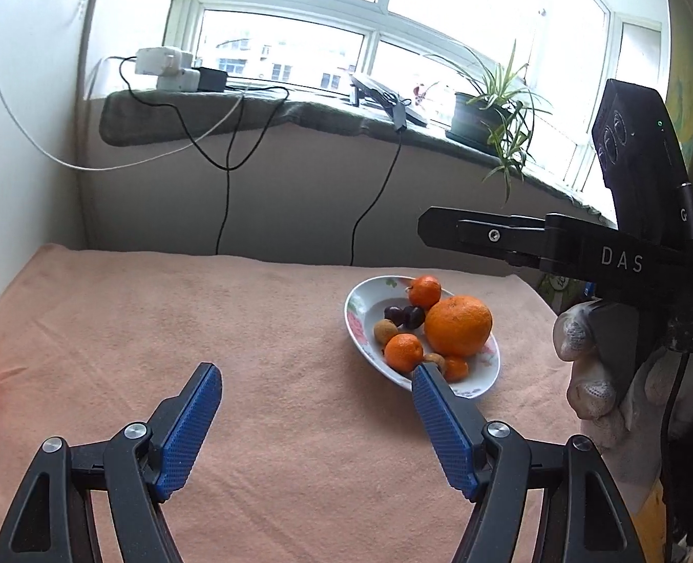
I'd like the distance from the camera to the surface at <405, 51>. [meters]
1.061 meters

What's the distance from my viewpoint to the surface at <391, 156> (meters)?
0.507 meters

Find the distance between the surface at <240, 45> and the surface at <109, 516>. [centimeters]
135.7 centimeters

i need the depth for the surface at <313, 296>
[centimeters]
36.6 centimeters

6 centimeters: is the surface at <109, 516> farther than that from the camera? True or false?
True

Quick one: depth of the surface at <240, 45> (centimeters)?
91.6 centimeters

